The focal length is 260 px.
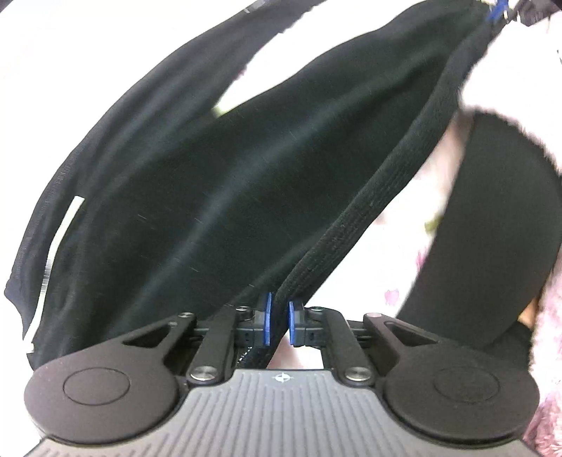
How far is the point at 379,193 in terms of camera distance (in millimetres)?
127

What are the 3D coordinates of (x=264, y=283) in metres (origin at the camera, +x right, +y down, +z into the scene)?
(-0.011, 0.033, 0.171)

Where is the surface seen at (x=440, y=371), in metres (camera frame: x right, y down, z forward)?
(0.043, 0.037, 0.054)

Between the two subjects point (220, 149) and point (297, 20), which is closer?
point (220, 149)

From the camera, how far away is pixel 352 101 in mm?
205

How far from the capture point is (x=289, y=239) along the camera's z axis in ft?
0.59

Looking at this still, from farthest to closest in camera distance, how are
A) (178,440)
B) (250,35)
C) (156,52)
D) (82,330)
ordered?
(156,52)
(250,35)
(82,330)
(178,440)

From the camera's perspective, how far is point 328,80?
21.9cm

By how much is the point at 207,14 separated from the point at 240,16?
0.18 m

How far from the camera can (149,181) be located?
0.654 feet

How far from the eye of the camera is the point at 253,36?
319 millimetres

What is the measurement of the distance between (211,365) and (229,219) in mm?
131

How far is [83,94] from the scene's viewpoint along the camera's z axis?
482mm

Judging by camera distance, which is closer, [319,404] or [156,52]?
[319,404]

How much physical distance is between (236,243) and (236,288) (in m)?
0.03

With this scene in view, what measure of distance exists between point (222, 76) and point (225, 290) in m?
0.27

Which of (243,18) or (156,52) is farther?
(156,52)

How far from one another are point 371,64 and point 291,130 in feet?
0.43

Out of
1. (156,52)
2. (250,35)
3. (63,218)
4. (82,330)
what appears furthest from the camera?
(156,52)

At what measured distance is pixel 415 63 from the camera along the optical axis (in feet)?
0.69

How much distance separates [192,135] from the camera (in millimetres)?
211

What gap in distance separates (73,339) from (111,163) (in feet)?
0.70

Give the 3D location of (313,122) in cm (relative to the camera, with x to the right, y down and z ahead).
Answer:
(2.7, -9.3, 20.5)
